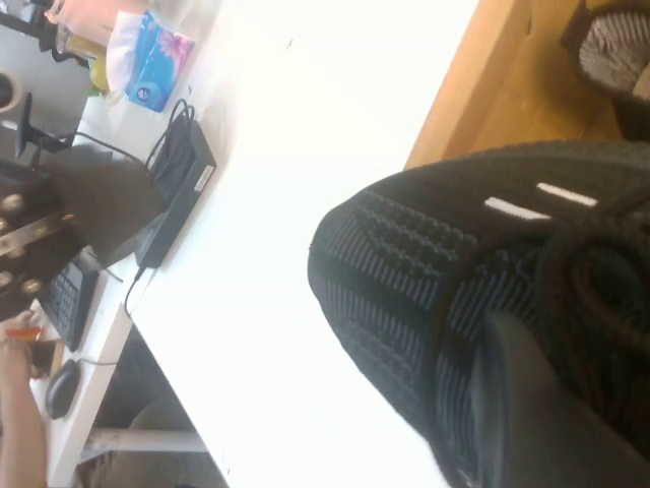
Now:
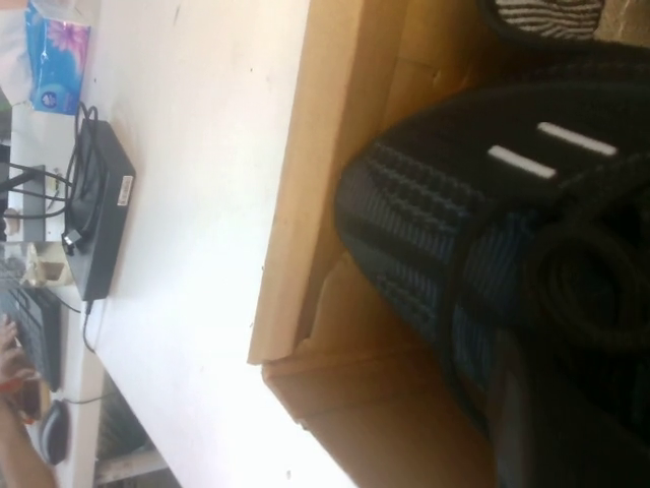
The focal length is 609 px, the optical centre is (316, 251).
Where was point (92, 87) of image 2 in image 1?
[184, 93]
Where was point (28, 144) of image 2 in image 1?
[99, 132]
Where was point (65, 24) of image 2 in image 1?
[175, 35]
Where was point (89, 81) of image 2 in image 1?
[184, 87]
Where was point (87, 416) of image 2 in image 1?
[100, 378]
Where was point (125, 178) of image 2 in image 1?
[207, 167]
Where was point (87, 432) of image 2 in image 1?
[96, 393]
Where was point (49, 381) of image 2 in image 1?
[70, 341]
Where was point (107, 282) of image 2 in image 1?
[163, 253]
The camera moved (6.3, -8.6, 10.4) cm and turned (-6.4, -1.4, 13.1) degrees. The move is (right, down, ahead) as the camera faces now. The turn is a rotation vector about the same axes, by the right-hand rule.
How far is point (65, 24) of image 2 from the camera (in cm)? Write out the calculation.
Match in image 1: (175, 35)
Lens distortion: small
With the camera's turn undone = (175, 35) rotated by (6.4, 1.4, -13.1) degrees = (130, -5)
Shift in x = 130 − 65 = 65 px
Pixels from centre = 130 − 316 = -186 px
Depth = (focal length × move right − pixels from centre × move ahead) / shift = (609 × 6.3 − (-186) × 10.4) / 65 = (3836.7 − (-1934.4)) / 65 = 5771.1 / 65 = 88.8 cm
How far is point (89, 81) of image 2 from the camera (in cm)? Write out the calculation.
Match in image 1: (184, 87)
Lens distortion: small
With the camera's turn undone = (184, 87) rotated by (6.4, 1.4, -13.1) degrees = (153, 47)
Shift in x = 153 − 89 = 64 px
Pixels from centre = 153 − 316 = -163 px
Depth = (focal length × move right − pixels from centre × move ahead) / shift = (609 × 6.3 − (-163) × 10.4) / 64 = (3836.7 − (-1695.2)) / 64 = 5531.9 / 64 = 86.4 cm
